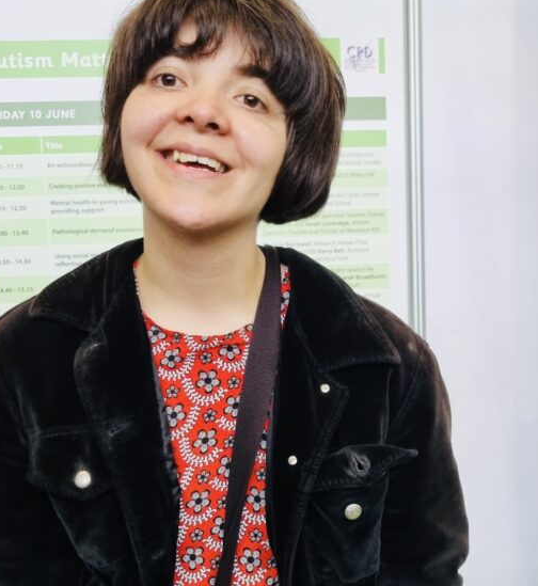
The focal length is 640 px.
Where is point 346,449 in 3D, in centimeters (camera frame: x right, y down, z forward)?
(10, 20, 81)

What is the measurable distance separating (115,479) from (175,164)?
375 millimetres

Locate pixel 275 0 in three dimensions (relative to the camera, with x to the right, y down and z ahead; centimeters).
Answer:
(1, -37, 80)

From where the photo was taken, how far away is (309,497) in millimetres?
784

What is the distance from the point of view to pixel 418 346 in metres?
0.87

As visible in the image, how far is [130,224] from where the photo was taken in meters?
1.57

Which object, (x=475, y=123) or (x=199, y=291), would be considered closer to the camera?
(x=199, y=291)

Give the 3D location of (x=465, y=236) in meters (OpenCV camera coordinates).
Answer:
(0.47, -0.14, 1.51)

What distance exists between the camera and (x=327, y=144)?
0.89 metres

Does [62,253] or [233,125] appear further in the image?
[62,253]

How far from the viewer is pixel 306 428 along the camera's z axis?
797mm

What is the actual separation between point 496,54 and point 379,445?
105 centimetres

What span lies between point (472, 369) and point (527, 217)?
15.4 inches

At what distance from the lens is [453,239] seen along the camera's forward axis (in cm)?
152

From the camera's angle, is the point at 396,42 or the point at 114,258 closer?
the point at 114,258

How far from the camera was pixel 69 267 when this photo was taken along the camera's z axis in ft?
5.16

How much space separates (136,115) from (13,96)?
879 mm

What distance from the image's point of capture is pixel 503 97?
146 centimetres

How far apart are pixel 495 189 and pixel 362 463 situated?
92cm

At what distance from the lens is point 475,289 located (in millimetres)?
1531

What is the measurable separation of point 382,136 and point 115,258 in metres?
0.87
